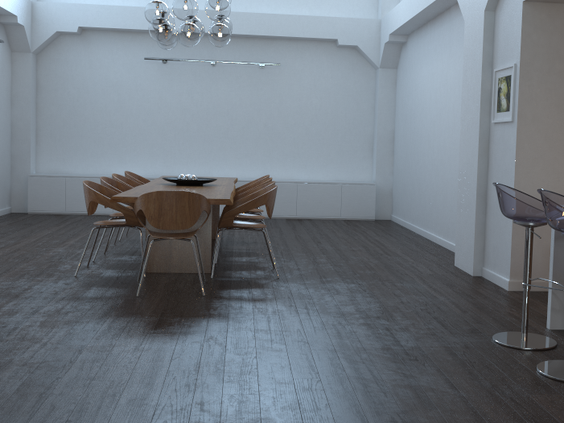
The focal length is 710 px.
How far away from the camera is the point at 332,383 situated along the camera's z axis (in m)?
3.68

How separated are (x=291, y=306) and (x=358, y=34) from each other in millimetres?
7388

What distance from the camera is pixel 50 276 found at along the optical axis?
6.39m

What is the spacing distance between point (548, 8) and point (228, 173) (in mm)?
7018

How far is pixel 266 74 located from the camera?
11997mm

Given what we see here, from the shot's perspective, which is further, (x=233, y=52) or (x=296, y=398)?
(x=233, y=52)

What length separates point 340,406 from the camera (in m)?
3.36

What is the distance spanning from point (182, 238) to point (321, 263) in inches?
80.2

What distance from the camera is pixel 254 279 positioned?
21.1 feet

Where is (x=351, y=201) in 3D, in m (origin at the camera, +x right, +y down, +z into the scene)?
(1.17, -0.16, 11.82)

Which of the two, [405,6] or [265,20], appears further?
[265,20]

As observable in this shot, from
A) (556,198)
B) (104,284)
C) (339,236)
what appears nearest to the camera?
(556,198)

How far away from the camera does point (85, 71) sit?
1183 centimetres

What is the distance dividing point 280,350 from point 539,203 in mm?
1780

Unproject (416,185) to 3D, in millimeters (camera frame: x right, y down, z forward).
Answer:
(1971, -377, 10363)

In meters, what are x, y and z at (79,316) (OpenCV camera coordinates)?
(-1.38, 0.71, 5.00)

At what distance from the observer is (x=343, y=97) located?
1210 centimetres

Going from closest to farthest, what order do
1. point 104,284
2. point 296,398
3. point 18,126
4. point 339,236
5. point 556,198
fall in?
point 296,398
point 556,198
point 104,284
point 339,236
point 18,126

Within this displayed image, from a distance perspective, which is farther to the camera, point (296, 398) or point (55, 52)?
point (55, 52)

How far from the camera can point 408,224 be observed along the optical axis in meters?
10.8

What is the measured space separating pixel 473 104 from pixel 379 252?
7.14 feet

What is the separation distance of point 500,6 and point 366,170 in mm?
5907

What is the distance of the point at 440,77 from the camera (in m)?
9.16
